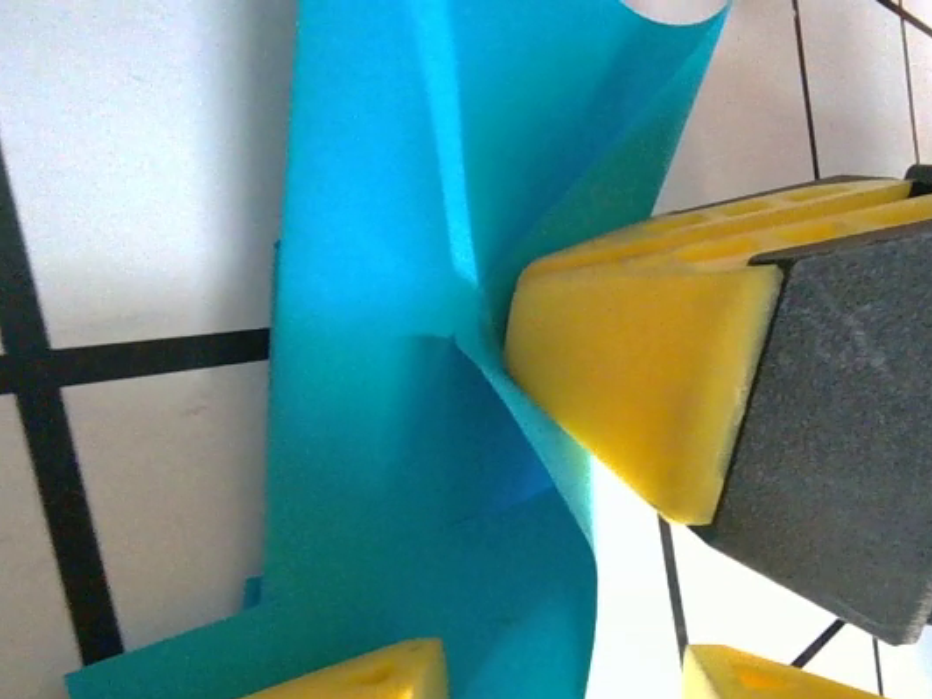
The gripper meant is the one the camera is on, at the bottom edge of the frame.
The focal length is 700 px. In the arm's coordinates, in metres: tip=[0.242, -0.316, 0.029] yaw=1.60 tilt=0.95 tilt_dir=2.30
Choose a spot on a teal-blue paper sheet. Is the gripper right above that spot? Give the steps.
Teal-blue paper sheet: pixel (475, 135)
Where the gripper would land: (482, 656)
Offset right in the image ≈ -0.005 m
Offset up in the image ≈ 0.080 m
Image right, in the arm's axes = (cos(yaw), sin(yaw)) = (cos(1.60), sin(1.60)) = (-0.029, 1.000)
Image up, in the arm's axes = (-sin(yaw), cos(yaw)) = (-1.000, -0.029)
Move = offset right × image right + offset up × image up = -0.005 × (-0.029, 1.000) + 0.080 × (-1.000, -0.029) = (-0.080, -0.007) m
Target = tip + move = (0.242, -0.316) + (-0.080, -0.007) = (0.162, -0.323) m
Length of the move = √((-0.080)² + (-0.007)²) = 0.080 m
Lined up (within 0.02 m)? 0.080 ≥ 0.02, so no
